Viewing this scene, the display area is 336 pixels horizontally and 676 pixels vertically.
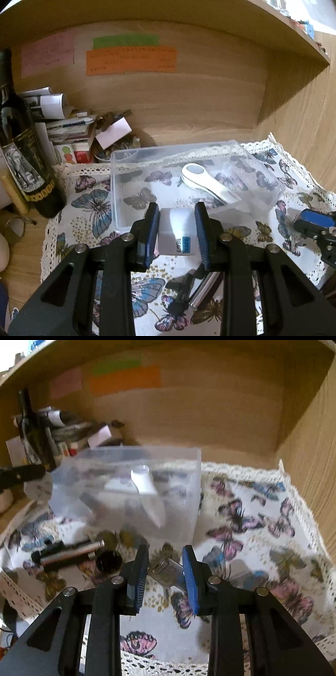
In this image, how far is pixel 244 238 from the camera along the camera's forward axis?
0.213 m

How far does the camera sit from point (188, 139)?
45.3 centimetres

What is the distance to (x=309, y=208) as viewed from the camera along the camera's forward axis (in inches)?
9.29

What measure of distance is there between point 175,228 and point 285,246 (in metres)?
0.232

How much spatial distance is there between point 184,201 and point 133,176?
11.8cm

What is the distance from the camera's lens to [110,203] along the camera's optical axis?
0.260 metres

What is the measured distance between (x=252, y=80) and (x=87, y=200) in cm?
52.6

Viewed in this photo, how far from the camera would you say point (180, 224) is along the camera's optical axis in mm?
106

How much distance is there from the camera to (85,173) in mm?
284

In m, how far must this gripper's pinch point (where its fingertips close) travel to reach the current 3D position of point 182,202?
0.149

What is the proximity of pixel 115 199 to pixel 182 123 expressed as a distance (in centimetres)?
30.1

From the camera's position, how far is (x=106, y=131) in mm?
297

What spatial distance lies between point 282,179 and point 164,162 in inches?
12.08

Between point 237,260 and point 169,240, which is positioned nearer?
point 237,260

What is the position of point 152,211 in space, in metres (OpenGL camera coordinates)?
(-0.010, -0.029, -0.104)

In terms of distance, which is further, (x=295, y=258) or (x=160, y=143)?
(x=160, y=143)

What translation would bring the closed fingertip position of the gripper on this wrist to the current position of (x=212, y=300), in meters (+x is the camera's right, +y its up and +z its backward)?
(0.045, -0.131, -0.010)

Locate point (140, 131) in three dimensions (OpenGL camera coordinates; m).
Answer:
(-0.071, 0.092, -0.394)

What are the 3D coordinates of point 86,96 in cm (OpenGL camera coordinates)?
(-18.8, 16.1, -30.1)

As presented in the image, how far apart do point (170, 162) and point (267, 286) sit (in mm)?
313

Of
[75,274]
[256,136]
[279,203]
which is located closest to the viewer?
[75,274]

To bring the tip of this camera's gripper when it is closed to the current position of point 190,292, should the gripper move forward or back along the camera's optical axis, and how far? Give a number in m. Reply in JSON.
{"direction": "forward", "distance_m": 0.020}

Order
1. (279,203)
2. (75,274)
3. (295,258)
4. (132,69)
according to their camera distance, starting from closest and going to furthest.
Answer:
(75,274) < (295,258) < (279,203) < (132,69)

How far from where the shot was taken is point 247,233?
0.222 meters

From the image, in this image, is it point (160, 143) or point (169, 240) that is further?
point (160, 143)

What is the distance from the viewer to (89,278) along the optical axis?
5.3cm

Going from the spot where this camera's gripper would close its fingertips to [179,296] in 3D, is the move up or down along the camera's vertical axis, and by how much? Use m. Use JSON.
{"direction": "down", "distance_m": 0.124}
